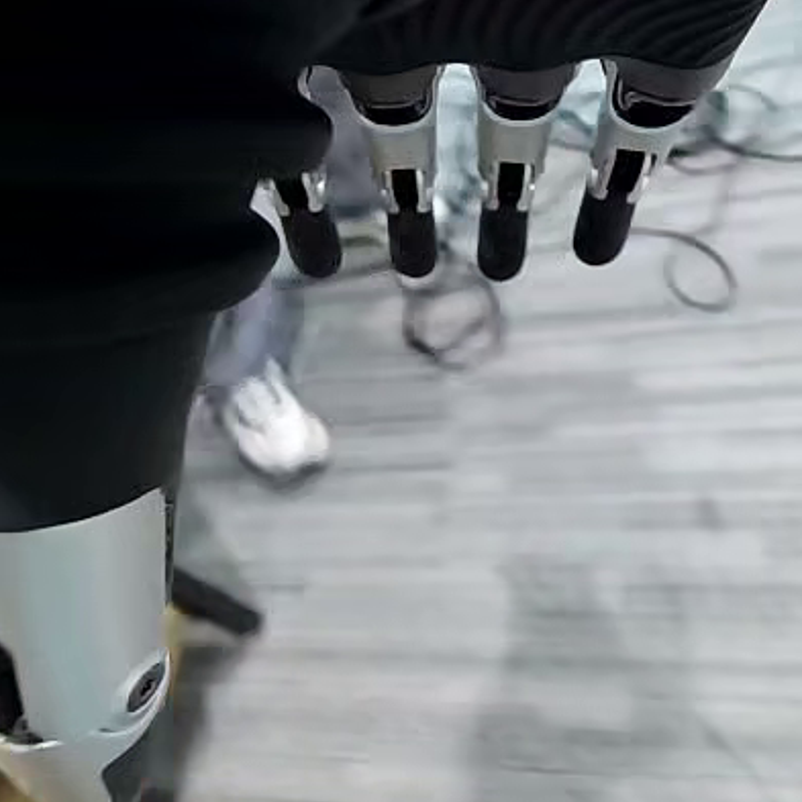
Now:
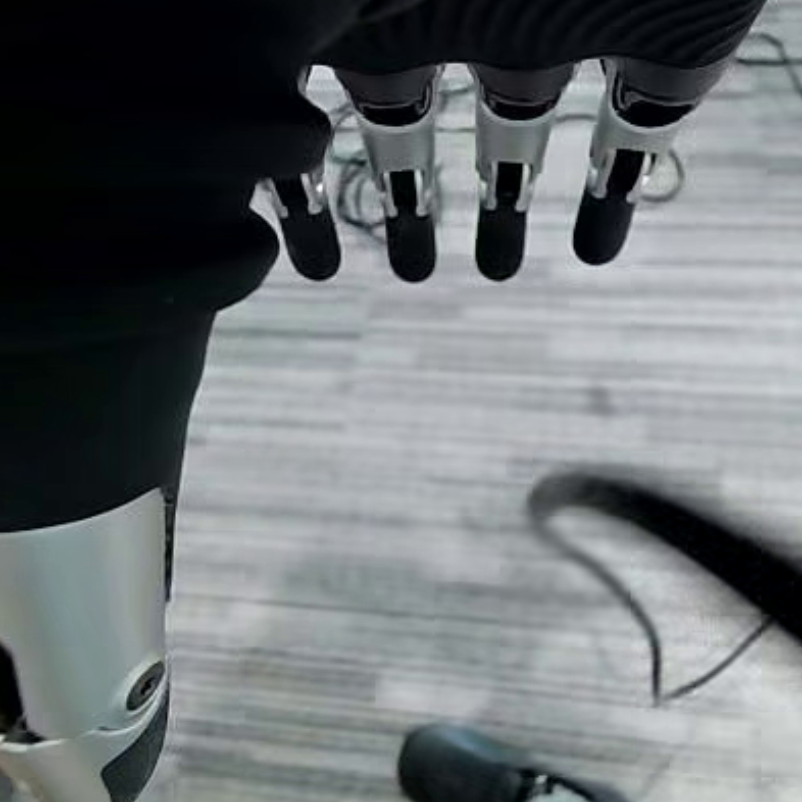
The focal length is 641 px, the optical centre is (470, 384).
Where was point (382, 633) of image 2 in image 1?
[509, 792]
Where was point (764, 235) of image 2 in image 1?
out of view
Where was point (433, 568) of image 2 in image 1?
[555, 714]
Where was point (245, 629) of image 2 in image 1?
[363, 794]
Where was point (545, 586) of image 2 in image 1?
[681, 730]
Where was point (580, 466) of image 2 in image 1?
[699, 589]
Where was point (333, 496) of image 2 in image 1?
[441, 638]
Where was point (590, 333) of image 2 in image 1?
[687, 443]
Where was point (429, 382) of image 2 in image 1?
[526, 507]
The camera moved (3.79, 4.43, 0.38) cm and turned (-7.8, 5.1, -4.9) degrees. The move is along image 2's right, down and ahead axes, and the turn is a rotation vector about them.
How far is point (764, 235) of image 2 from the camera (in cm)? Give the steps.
Match in image 1: out of view, so can't triangulate
Estimated depth ≈ 80.8 cm
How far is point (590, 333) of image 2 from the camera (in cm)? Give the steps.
Match in image 1: (687, 443)
Lens distortion: small
Corrected for the turn = (687, 443) rotated by (7.8, -5.1, 4.9) degrees = (622, 371)
Parallax in y = 371 - 333 = 38 px
Pixels from centre = 371 - 384 = -13 px
Depth = (focal length × move down - pixels from centre × move ahead) / parallax = (641 × 4.43 - (-13) × 0.38) / 38 = (2839.63 - (-4.94)) / 38 = 2844.57 / 38 = 74.9 cm
